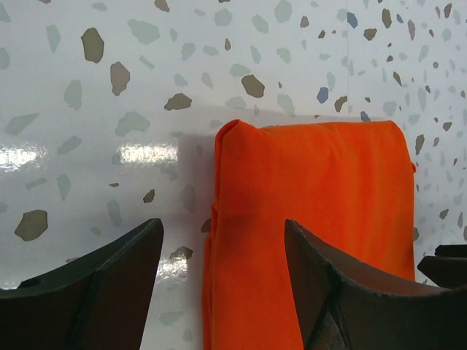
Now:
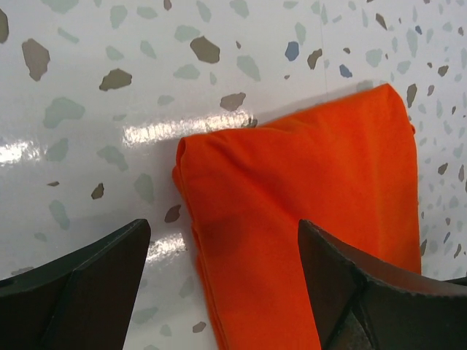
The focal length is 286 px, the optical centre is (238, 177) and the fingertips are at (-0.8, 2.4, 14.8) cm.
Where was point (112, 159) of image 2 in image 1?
[165, 169]
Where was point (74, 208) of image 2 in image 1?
[127, 208]
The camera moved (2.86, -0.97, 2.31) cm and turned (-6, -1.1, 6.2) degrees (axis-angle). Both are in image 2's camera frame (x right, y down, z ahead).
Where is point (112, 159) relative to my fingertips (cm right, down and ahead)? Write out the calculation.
Same point in image 1: (165, 169)
Lens distortion: small
Without the rotation = (165, 169) rotated by (6, 1.1, -6.2) degrees = (168, 147)
Shift in x = 168 − 112 = 56 px
Pixels from centre = 168 − 238 = -70 px
Depth = (focal length × move right − pixels from centre × move ahead) ÷ shift = (286 × 2.86 − (-70) × 2.31) ÷ 56 = (817.96 − (-161.7)) ÷ 56 = 979.66 ÷ 56 = 17.5 cm
Right of the camera = (x − centre x) × depth ÷ focal length = (112 − 238) × 17.5 ÷ 286 = -7.7 cm
Down from the camera = (y − centre y) × depth ÷ focal length = (159 − 177) × 17.5 ÷ 286 = -1.1 cm
From the fingertips = (right, down, depth) − fingertips = (-7.7, -1.1, 17.5) − (-0.8, 2.4, 14.8) = (-6.9, -3.5, 2.7) cm
Between the fingers? no
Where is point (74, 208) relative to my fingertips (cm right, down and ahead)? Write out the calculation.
Same point in image 1: (127, 208)
Lens distortion: small
Without the rotation = (127, 208) rotated by (6, 1.1, -6.2) degrees = (136, 189)
Shift in x = 136 − 74 = 62 px
Pixels from centre = 136 − 238 = -102 px
Depth = (focal length × move right − pixels from centre × move ahead) ÷ shift = (286 × 2.86 − (-102) × 2.31) ÷ 62 = (817.96 − (-235.62)) ÷ 62 = 1053.58 ÷ 62 = 17.0 cm
Right of the camera = (x − centre x) × depth ÷ focal length = (74 − 238) × 17.0 ÷ 286 = -9.7 cm
Down from the camera = (y − centre y) × depth ÷ focal length = (208 − 177) × 17.0 ÷ 286 = 1.8 cm
From the fingertips = (right, down, depth) − fingertips = (-9.7, 1.8, 17.0) − (-0.8, 2.4, 14.8) = (-8.9, -0.6, 2.2) cm
Between the fingers? no
